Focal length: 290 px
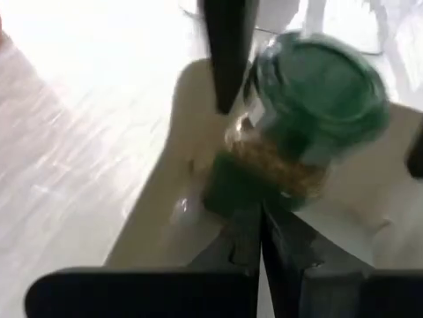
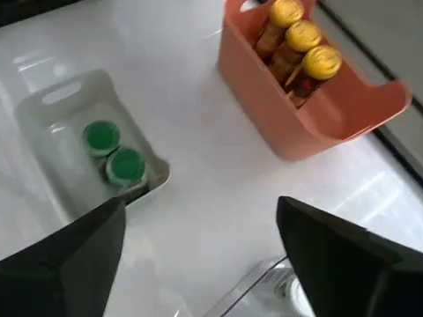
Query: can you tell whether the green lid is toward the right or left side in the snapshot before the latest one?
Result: right
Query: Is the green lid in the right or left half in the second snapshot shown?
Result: left
